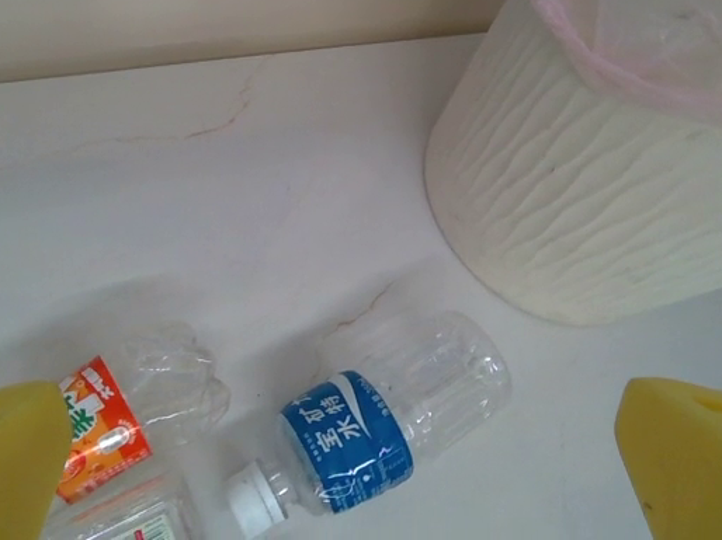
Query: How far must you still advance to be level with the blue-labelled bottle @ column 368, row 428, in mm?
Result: approximately 134 mm
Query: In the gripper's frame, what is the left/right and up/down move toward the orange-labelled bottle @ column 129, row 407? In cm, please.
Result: 9.7 cm left / 12.5 cm down
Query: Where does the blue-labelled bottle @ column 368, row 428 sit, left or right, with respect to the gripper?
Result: right
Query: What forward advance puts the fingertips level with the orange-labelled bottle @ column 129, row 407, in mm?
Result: approximately 119 mm
